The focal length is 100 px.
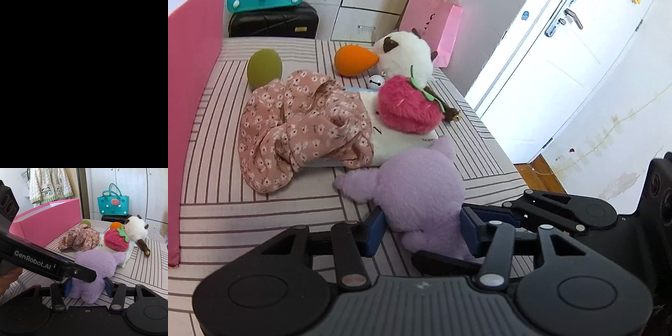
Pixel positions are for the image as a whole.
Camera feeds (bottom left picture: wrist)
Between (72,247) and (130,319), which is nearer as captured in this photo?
(130,319)

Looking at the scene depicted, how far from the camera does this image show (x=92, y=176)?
2.726 ft

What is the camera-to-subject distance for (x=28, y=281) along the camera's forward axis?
0.567ft

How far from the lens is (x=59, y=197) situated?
3.324 feet

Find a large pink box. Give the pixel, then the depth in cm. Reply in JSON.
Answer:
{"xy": [47, 223], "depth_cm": 26.5}

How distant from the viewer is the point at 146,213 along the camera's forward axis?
82.7 cm

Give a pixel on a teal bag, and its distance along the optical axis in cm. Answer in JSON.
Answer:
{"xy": [113, 205], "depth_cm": 80.9}

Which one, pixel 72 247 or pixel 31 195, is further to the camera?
pixel 31 195

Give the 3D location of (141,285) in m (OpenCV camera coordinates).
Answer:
(0.063, 0.036, 0.088)

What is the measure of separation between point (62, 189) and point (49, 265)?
4.171ft

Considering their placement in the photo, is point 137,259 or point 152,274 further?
point 137,259

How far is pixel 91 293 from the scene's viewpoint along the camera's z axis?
0.127m

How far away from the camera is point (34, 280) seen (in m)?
0.175

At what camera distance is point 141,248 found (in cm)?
21.7

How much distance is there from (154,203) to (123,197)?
1.274 ft

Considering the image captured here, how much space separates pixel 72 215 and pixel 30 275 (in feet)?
0.869

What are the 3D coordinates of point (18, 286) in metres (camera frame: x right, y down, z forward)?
(-0.148, 0.074, 0.168)

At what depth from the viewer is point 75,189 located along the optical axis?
43.25 inches

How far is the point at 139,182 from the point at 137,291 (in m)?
1.085
